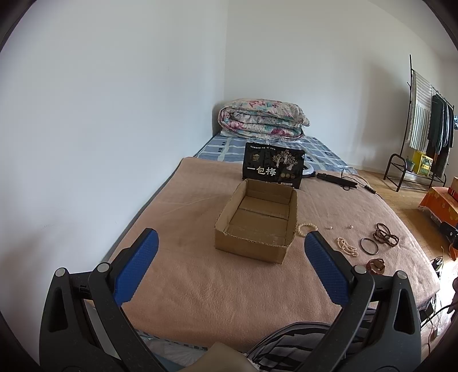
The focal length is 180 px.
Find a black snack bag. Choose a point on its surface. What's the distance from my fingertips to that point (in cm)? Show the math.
Where the fingertips would meet: at (229, 226), depth: about 13.1 cm
Black snack bag: at (268, 163), depth: about 66.3 cm
Ahead = object depth - fingertip depth = 66.3 - 13.1 = 53.2 cm
Right of the fingertips: about 14.7 cm
Down from the fingertips: about -10.0 cm
Total distance = sqrt(ahead^2 + right^2 + down^2) = sqrt(53.2^2 + 14.7^2 + (-10.0)^2) = 56.1 cm
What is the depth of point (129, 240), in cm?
37.5
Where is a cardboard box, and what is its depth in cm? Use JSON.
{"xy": [256, 224], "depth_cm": 46.4}
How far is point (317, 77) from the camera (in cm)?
148.2
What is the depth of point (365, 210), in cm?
52.3
